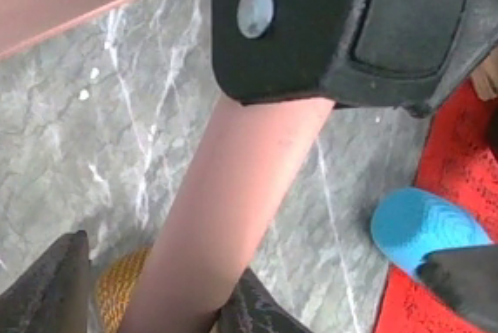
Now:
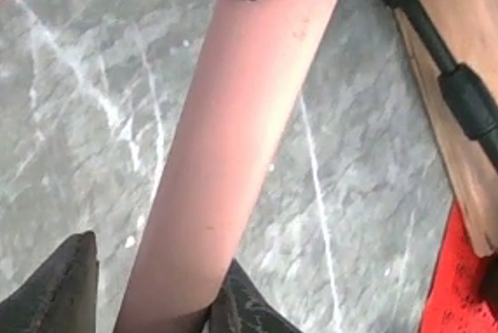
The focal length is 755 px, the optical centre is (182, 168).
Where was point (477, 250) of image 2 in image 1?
[481, 94]
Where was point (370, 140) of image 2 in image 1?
out of view
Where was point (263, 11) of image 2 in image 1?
moved
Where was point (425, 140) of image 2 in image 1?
out of view
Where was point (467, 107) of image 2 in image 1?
out of view
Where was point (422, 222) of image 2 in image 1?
hidden
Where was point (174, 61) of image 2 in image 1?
out of view
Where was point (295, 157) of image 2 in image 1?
hidden
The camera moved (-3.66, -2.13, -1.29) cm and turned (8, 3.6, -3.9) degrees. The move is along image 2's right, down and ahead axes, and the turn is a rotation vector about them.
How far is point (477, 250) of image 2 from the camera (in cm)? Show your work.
Match in image 1: (481, 94)
Lens distortion: small
Corrected for the turn = (481, 94) rotated by (-8, -3.6, 3.9) degrees = (427, 219)
Shift in x = 427 - 477 = -50 px
Pixels from centre = 427 - 182 = 245 px
Depth = (focal length × move right - pixels from centre × move ahead) / shift = (755 × (-3.66) - 245 × (-1.29)) / (-50) = (-2763.3 - (-316.05)) / (-50) = -2447.25 / (-50) = 48.9 cm
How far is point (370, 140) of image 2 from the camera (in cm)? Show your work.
Match in image 1: out of view, so can't triangulate
Estimated depth ≈ 43.4 cm
